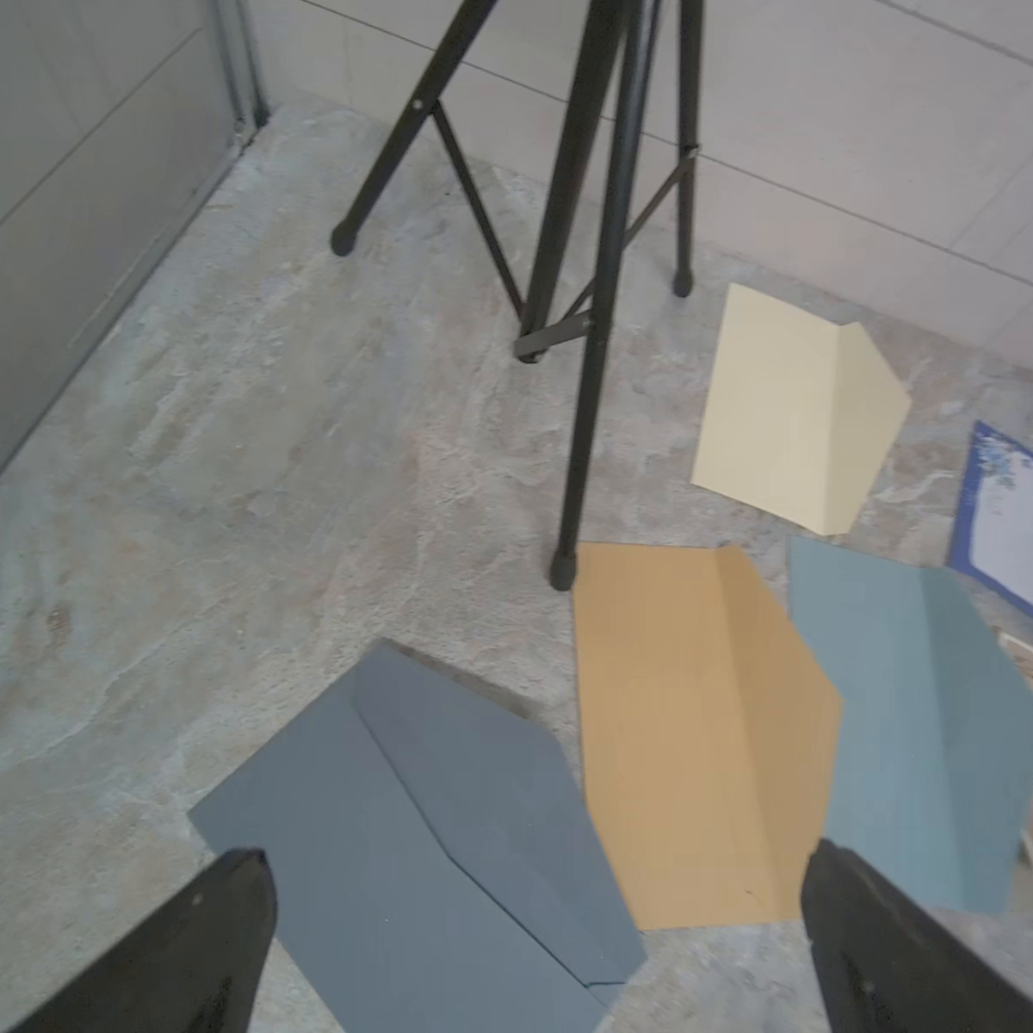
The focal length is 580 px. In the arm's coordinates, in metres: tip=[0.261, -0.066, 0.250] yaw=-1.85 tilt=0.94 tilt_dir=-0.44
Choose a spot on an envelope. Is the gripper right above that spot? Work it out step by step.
Envelope: pixel (451, 909)
Going straight down, the gripper lands at: (443, 851)
Offset right in the picture ≈ 0.005 m
Offset up in the picture ≈ -0.026 m
Picture right, in the arm's axes = (cos(yaw), sin(yaw)) = (cos(-1.85), sin(-1.85)) = (-0.276, -0.961)
Picture up, in the arm's axes = (-sin(yaw), cos(yaw)) = (0.961, -0.276)
Move = offset right × picture right + offset up × picture up = 0.005 × (-0.276, -0.961) + (-0.026) × (0.961, -0.276) = (-0.026, 0.002) m
Goal = tip + move = (0.261, -0.066) + (-0.026, 0.002) = (0.235, -0.064) m
Distance to move = √((-0.026)² + 0.002²) = 0.026 m
Lined up (within 0.02 m)? 0.026 ≥ 0.02, so no
